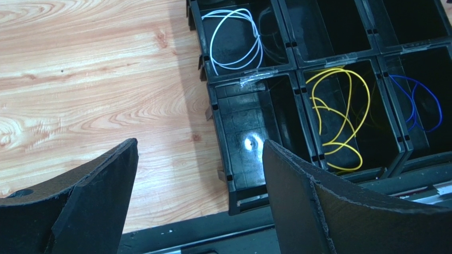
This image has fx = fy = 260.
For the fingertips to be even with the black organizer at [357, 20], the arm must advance 257 mm.
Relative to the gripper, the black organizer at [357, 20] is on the right.
